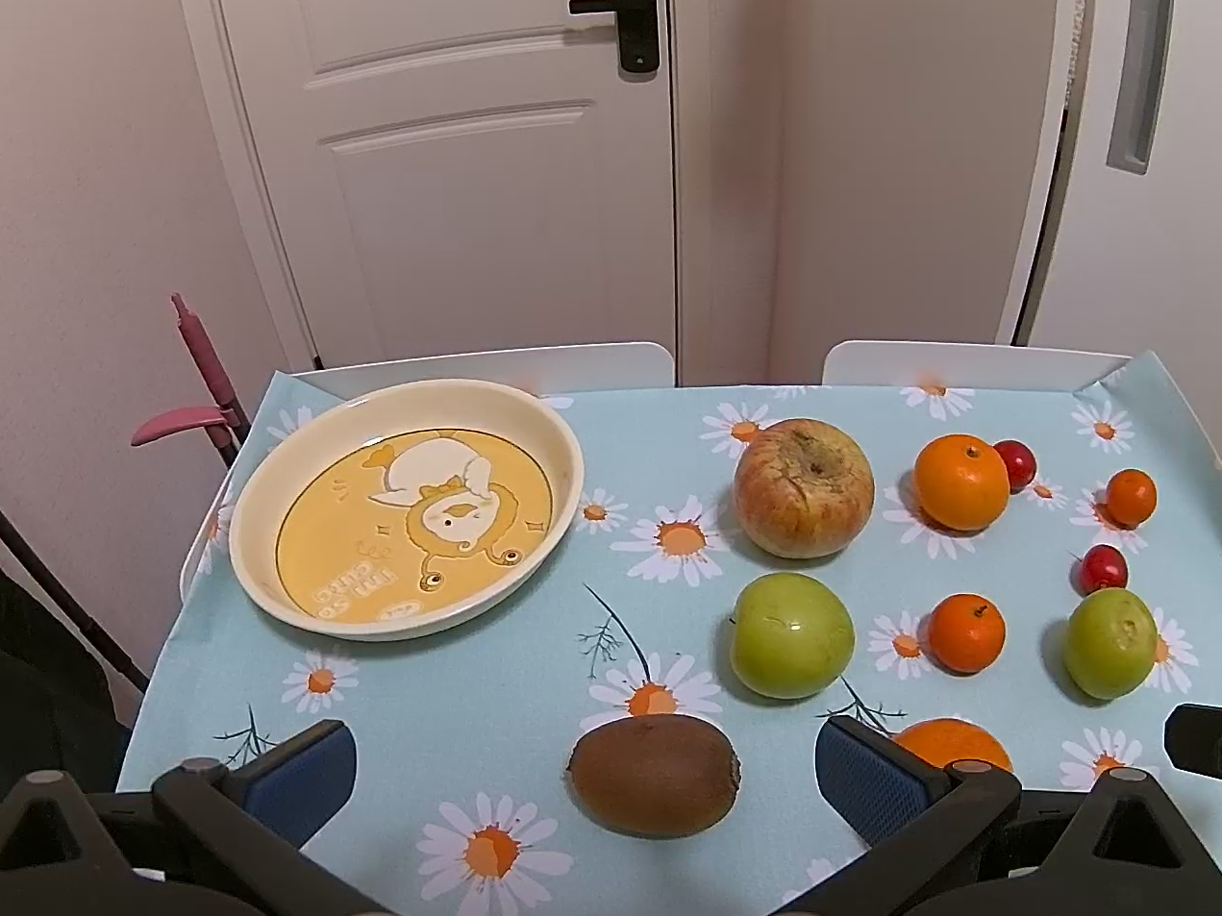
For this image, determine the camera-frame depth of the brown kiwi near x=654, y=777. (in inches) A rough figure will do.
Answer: From the viewpoint of this photo, the brown kiwi near x=654, y=777 is 10 in away.
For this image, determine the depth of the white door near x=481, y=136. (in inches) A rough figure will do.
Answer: From the viewpoint of this photo, the white door near x=481, y=136 is 43 in away.
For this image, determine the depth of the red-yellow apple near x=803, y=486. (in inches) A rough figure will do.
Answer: From the viewpoint of this photo, the red-yellow apple near x=803, y=486 is 13 in away.
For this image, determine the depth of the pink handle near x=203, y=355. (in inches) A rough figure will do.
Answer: From the viewpoint of this photo, the pink handle near x=203, y=355 is 21 in away.
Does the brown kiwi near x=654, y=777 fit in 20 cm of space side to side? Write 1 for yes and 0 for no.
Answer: 1
